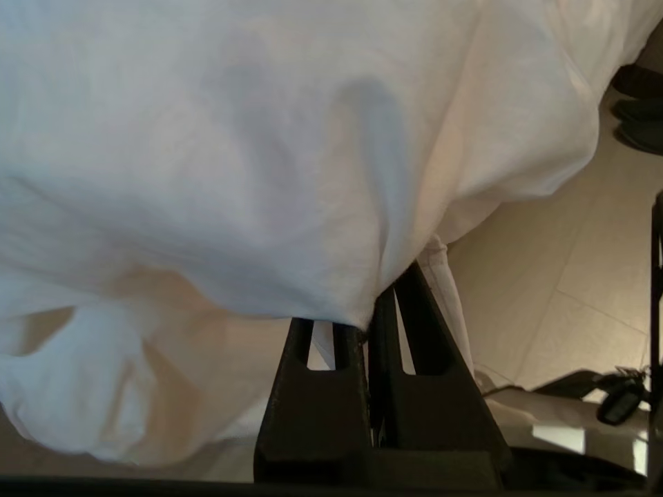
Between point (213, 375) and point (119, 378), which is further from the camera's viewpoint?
point (213, 375)

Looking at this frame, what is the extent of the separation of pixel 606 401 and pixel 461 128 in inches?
18.13

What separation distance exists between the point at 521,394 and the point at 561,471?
0.11 meters

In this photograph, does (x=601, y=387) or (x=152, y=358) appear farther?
(x=601, y=387)

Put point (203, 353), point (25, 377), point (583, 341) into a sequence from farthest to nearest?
point (583, 341) → point (203, 353) → point (25, 377)

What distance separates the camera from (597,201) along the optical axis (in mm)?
1220

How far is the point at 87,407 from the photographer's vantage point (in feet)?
0.92

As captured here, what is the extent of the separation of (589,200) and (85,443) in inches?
50.70

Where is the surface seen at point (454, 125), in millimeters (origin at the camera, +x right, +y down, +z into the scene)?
(28, -28, 104)

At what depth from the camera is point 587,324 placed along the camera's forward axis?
38.03 inches

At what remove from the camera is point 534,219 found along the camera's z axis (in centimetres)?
116.5

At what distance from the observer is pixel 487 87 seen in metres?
0.10

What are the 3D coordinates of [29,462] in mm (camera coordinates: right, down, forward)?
(-484, 342, 695)

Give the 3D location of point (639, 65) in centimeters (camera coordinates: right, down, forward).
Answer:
(102.8, -61.2, 154.6)

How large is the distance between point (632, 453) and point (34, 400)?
62.4cm

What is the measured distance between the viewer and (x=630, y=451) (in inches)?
21.40

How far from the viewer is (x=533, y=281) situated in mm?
1034

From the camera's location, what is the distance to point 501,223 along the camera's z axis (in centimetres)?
114.7

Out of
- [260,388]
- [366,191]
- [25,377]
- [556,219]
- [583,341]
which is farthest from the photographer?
[556,219]

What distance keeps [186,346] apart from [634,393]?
0.41m

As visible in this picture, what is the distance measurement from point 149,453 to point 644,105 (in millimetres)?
1725

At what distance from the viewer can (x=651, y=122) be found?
1.43 meters

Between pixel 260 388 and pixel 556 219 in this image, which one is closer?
pixel 260 388
